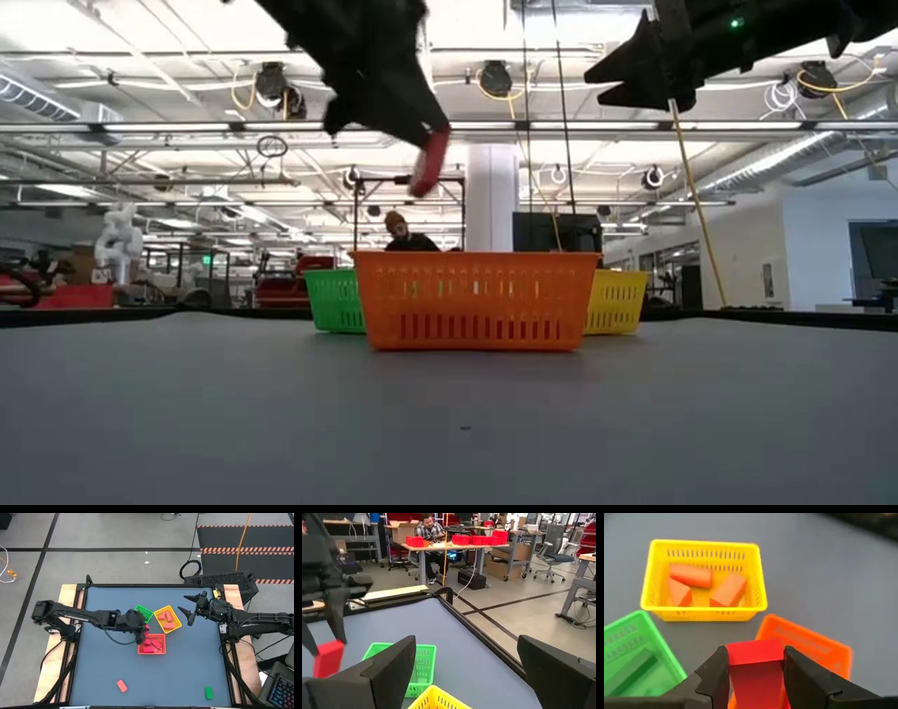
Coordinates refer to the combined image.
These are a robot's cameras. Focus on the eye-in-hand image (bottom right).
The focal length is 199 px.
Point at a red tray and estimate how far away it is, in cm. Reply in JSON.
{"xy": [810, 648], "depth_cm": 26.5}
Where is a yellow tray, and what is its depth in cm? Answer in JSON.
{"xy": [702, 609], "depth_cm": 25.2}
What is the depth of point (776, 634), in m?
0.265
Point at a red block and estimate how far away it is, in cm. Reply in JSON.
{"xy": [753, 654], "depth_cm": 10.7}
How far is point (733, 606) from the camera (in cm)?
29.8
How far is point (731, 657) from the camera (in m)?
0.107
